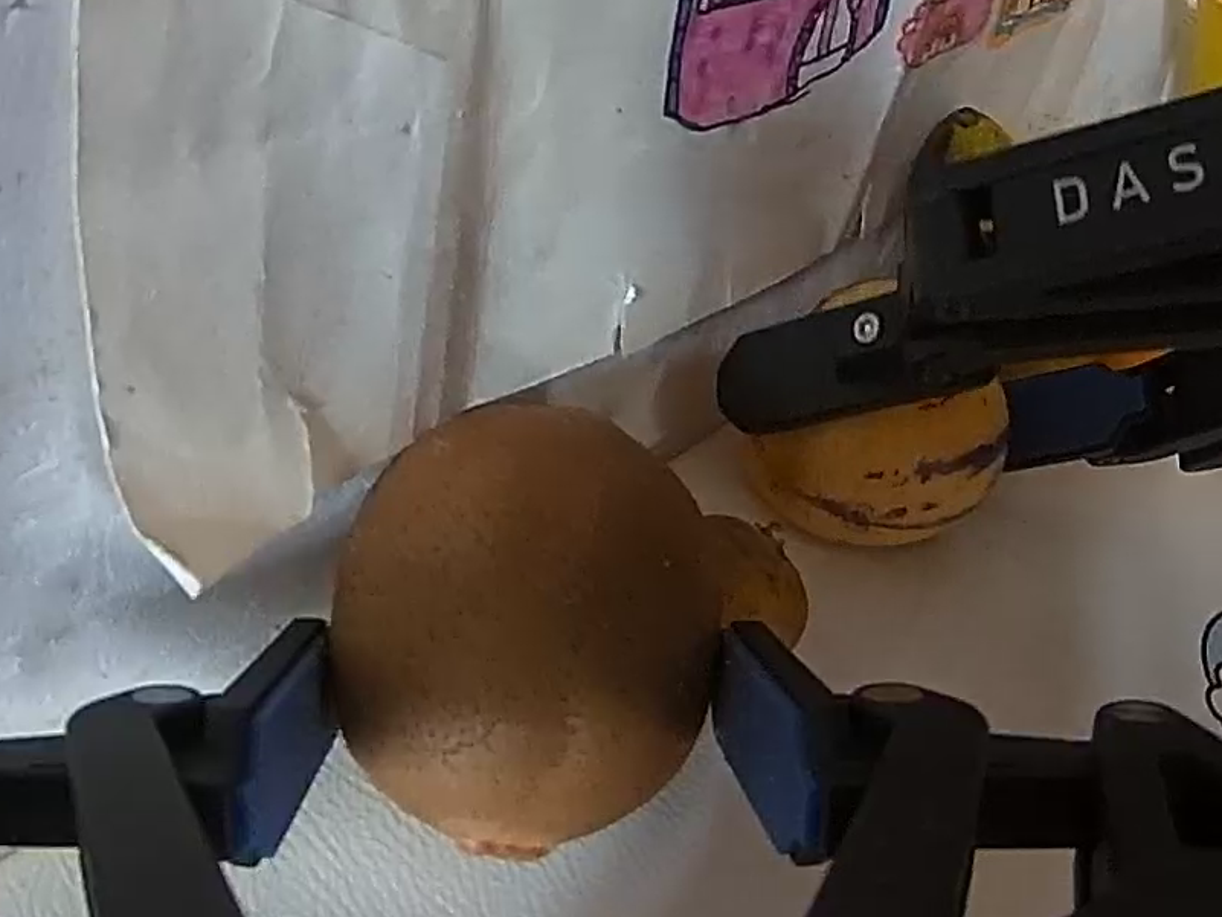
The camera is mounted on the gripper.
Input: Excluding the object nearer the left edge of the view, which one remains, the small brown fruit @ column 766, row 579 or the brown kiwi?
Output: the small brown fruit
Input: If the striped melon and the brown kiwi were packed into a tray keeping their left-to-right order from the photo, which end would the brown kiwi go in, left or right?
Output: left
Input: Leaving out the nearer of the striped melon and the brown kiwi to the camera, is the striped melon the one left?
Output: yes
Input: A puck slides from the striped melon horizontally toward the left border of the image. Will it go over the image's central vertical line?
Output: yes
